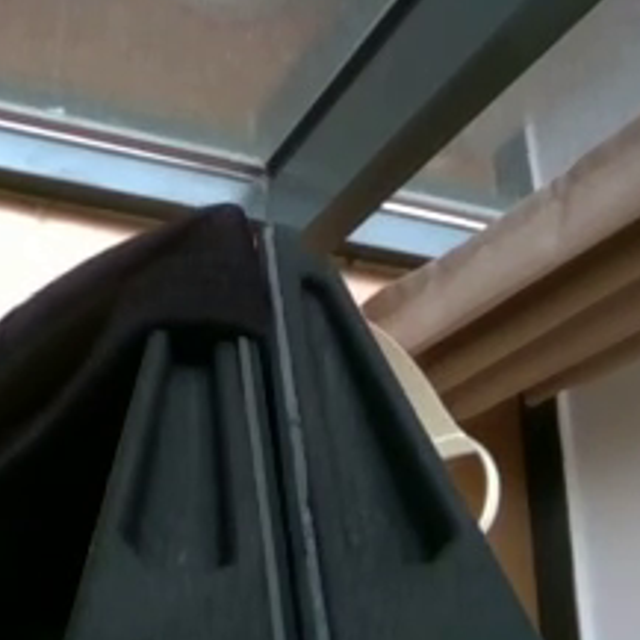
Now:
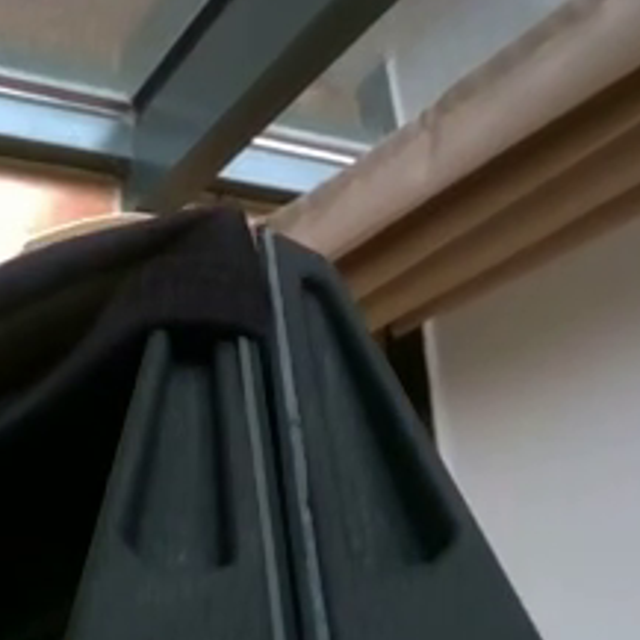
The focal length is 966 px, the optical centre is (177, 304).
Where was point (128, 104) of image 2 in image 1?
[262, 169]
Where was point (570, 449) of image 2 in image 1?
out of view
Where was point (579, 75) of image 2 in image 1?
out of view
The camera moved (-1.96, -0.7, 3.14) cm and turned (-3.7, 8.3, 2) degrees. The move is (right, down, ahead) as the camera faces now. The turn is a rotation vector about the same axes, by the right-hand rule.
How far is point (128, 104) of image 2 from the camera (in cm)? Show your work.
Match in image 1: (262, 169)
Lens distortion: small
Corrected for the turn = (262, 169) rotated by (3.7, -8.3, -2) degrees = (116, 104)
Parallax in x = 116 - 128 = -12 px
Pixels from centre = 116 - 177 = -61 px
Depth = (focal length × move right - pixels from centre × move ahead) / parallax = (966 × (-1.96) - (-61) × 3.14) / (-12) = (-1893.36 - (-191.54)) / (-12) = -1701.82 / (-12) = 141.8 cm
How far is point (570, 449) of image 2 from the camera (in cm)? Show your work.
Match in image 1: out of view, so can't triangulate
Depth by eye ≈ 116.0 cm
